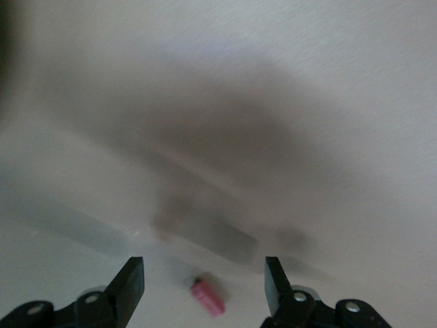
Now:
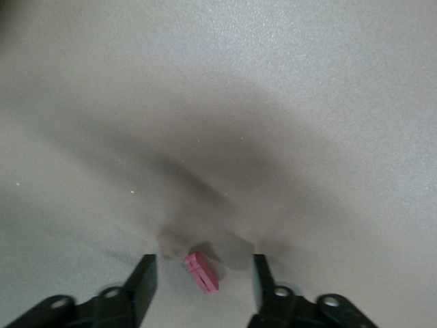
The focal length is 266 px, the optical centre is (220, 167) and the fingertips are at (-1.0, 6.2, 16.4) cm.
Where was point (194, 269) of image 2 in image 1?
[200, 297]
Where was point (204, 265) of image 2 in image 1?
[209, 292]
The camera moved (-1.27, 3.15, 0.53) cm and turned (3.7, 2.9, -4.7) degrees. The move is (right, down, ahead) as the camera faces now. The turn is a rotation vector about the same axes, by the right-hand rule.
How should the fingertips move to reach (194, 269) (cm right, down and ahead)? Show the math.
Same point in image 1: (200, 297)
Lens distortion: small
Without the rotation = (200, 297) rotated by (-3.7, -2.9, 4.7) degrees = (174, 317)
Shift in y = 317 - 269 = 48 px
Pixels from centre = 317 - 167 = 150 px
Depth = (focal length * move down - pixels from centre * move ahead) / shift = (266 * 3.15 - 150 * 0.53) / 48 = (837.9 - 79.5) / 48 = 758.4 / 48 = 15.8 cm
Right of the camera = (x - centre x) * depth / focal length = (194 - 220) * 15.8 / 266 = -1.5 cm
Down from the camera = (y - centre y) * depth / focal length = (269 - 167) * 15.8 / 266 = 6.1 cm
Offset = (right, down, depth) - fingertips = (-1.5, 6.1, 15.8) - (-1.0, 6.2, 16.4) = (-0.5, -0.1, -0.6) cm
Would closing now pinch that exact spot? yes
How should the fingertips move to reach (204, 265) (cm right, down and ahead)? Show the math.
Same point in image 1: (209, 292)
Lens distortion: small
Without the rotation = (209, 292) rotated by (-3.7, -2.9, 4.7) degrees = (184, 312)
Shift in y = 312 - 265 = 47 px
Pixels from centre = 312 - 167 = 145 px
Depth = (focal length * move down - pixels from centre * move ahead) / shift = (266 * 3.15 - 145 * 0.53) / 47 = (837.9 - 76.85) / 47 = 761.05 / 47 = 16.2 cm
Right of the camera = (x - centre x) * depth / focal length = (204 - 220) * 16.2 / 266 = -1.0 cm
Down from the camera = (y - centre y) * depth / focal length = (265 - 167) * 16.2 / 266 = 6.0 cm
Offset = (right, down, depth) - fingertips = (-1.0, 6.0, 16.2) - (-1.0, 6.2, 16.4) = (0.0, -0.2, -0.2) cm
Would closing now pinch that exact spot? yes
